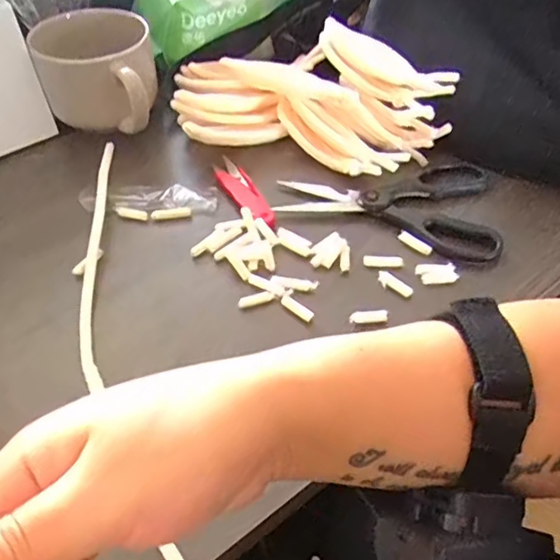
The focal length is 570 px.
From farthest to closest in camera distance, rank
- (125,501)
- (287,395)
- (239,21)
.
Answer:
1. (239,21)
2. (287,395)
3. (125,501)

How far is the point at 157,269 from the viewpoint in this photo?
442 mm

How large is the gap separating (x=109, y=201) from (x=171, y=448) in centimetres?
35.1

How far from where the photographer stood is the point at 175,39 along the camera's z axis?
59.4cm

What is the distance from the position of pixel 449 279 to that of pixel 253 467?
0.282m

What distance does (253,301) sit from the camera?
412 mm

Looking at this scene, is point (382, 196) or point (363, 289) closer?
point (363, 289)

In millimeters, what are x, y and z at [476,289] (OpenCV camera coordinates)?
(150, 7, 436)

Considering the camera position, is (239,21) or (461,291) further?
(239,21)

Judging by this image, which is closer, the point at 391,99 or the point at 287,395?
the point at 287,395

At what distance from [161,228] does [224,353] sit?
0.453 ft

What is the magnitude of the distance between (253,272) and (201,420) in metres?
0.252

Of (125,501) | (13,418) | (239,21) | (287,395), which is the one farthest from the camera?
(239,21)

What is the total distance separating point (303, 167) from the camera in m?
0.519

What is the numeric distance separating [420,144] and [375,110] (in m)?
0.053

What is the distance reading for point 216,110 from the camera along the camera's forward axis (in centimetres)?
54.3

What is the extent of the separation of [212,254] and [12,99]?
25.5cm

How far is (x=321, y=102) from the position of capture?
532mm

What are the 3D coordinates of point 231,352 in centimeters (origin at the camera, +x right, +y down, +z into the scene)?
(-3.3, 5.0, 39.3)

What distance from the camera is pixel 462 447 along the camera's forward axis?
0.227m

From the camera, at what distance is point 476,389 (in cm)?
22.8

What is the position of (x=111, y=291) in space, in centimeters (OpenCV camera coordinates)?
(-12.5, 0.9, 42.1)

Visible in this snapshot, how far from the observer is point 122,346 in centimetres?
38.9
